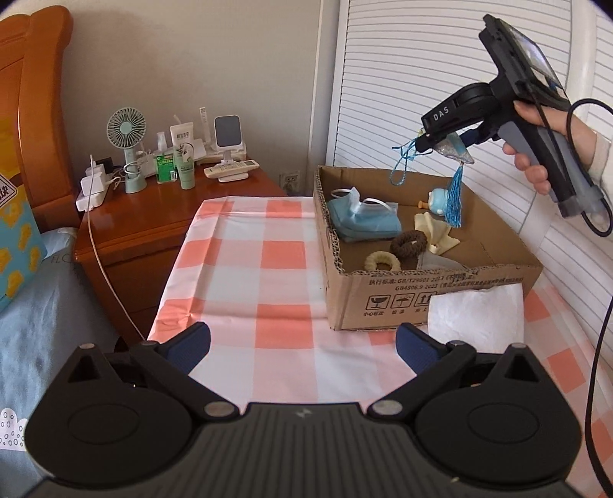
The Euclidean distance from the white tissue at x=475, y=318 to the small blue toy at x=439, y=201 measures 23 centimetres.
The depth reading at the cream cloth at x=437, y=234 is 36 centimetres.
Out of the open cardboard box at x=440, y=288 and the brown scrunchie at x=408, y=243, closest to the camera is the open cardboard box.
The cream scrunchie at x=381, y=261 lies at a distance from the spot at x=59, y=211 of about 71 centimetres.
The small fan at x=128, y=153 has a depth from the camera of 57 centimetres.
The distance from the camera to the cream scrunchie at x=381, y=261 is 32 centimetres.
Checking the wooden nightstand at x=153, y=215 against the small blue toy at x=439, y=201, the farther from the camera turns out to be the wooden nightstand.
